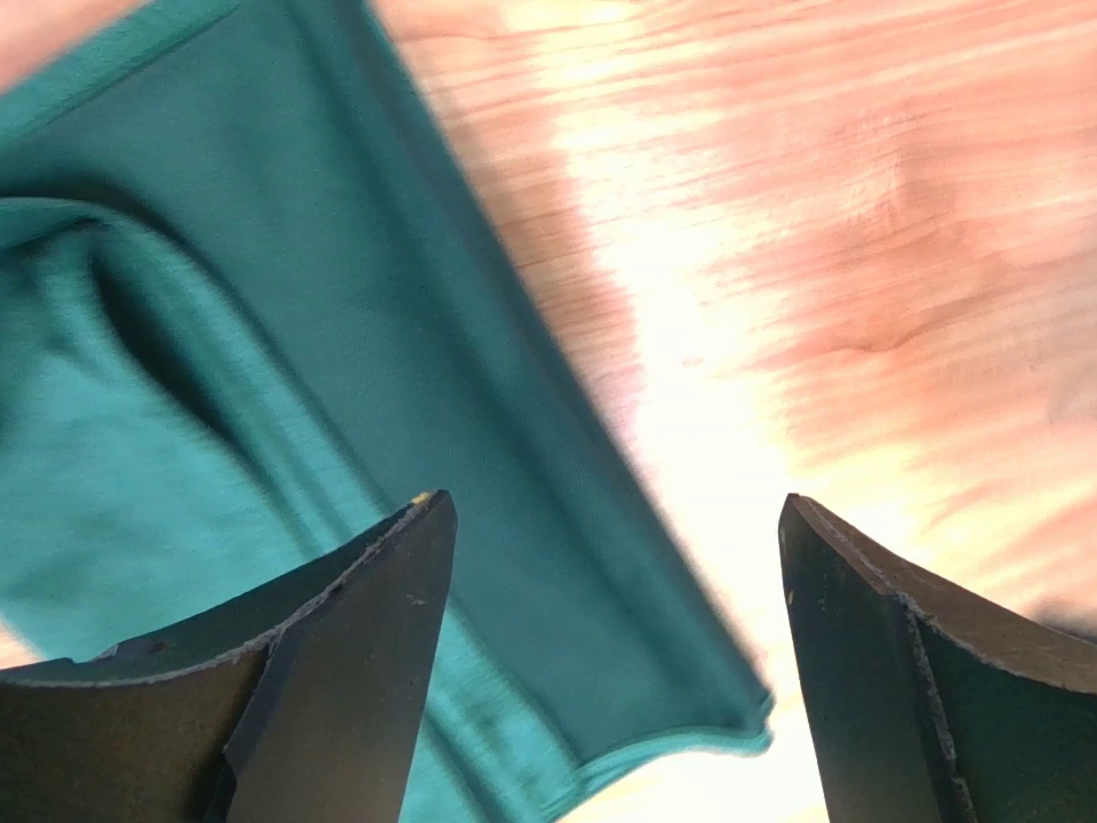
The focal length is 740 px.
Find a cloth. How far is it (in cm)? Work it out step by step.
Location: (223, 344)
Endpoints: (16, 632), (543, 325)
Size in the image = √((543 - 16)² + (632 - 325)²) = 610 px
Physical size ≈ 16.3 cm
Distance from the camera = focal length · physical size / size in the image = 740 · 16.3 / 610 = 19.8 cm
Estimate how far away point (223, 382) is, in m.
0.184
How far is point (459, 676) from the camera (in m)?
0.230
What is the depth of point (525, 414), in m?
0.204
